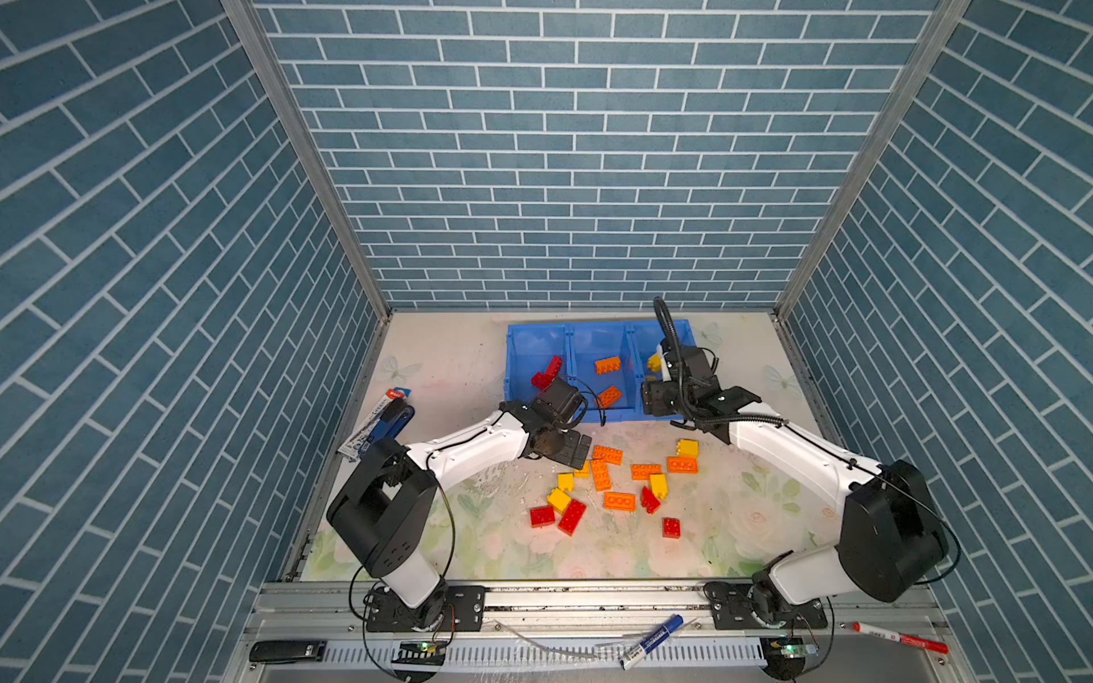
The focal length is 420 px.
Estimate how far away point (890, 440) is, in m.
0.875
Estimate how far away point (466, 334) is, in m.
1.200
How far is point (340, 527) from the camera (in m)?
0.468
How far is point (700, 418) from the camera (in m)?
0.641
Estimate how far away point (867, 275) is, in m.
0.933
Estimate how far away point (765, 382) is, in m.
1.096
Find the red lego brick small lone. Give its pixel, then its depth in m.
(670, 528), 0.836 m
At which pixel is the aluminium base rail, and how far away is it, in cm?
(538, 632), 74.1 cm
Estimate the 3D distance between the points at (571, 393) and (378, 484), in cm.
32.4
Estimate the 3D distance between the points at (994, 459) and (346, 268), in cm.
137.5
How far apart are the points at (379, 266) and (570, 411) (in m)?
0.763
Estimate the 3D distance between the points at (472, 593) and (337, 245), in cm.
86.4
